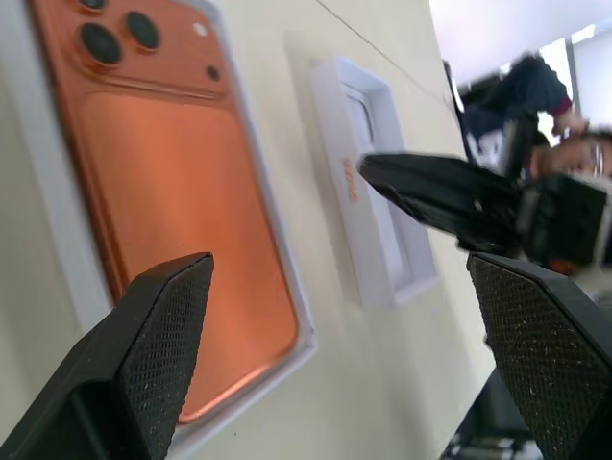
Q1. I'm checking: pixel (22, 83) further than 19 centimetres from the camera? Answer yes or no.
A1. No

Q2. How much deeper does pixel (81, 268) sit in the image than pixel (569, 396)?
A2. Looks like 5.7 centimetres.

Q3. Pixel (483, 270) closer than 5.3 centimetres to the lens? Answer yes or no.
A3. No

